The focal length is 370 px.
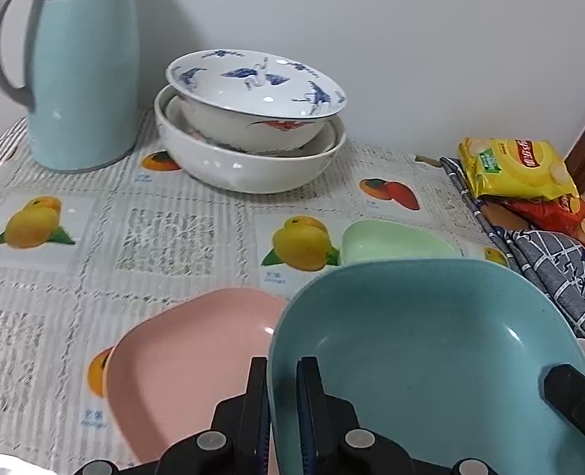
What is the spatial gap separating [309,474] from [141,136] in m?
0.41

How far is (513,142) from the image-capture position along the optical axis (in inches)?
18.58

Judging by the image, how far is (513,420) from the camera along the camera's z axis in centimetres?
12.7

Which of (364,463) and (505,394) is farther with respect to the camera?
(505,394)

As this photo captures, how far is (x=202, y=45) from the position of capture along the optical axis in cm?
40.0

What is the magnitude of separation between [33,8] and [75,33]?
0.05 m

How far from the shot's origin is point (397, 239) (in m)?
0.34

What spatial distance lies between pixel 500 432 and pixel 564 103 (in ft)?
2.21

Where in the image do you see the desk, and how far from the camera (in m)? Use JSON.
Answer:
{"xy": [48, 254], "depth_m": 0.252}

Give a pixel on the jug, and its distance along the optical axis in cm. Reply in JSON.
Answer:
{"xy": [83, 56], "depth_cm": 25.9}

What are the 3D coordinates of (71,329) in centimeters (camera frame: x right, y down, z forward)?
(-15.4, 6.0, 21.7)

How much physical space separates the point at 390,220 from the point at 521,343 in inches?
10.12

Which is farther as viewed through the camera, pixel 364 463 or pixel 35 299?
pixel 35 299

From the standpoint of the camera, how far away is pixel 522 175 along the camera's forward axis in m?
0.45

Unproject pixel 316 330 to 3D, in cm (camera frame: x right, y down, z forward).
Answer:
(0.9, 3.6, 13.8)

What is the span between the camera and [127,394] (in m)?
0.19

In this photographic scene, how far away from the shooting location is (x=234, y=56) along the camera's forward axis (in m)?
0.40

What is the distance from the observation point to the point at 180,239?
30.0 cm

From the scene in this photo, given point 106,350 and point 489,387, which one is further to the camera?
point 106,350
